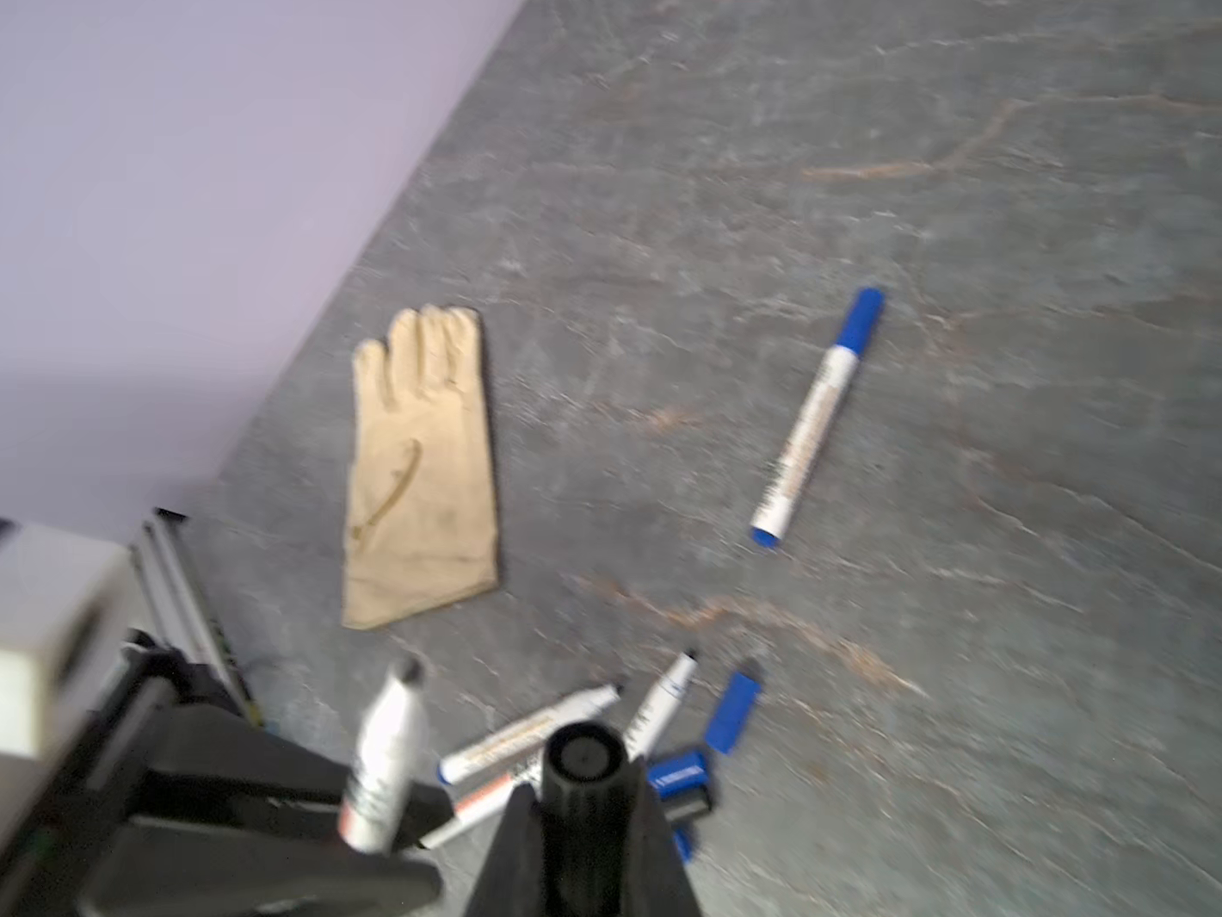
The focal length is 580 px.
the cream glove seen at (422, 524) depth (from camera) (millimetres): 416
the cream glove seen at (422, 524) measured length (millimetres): 239
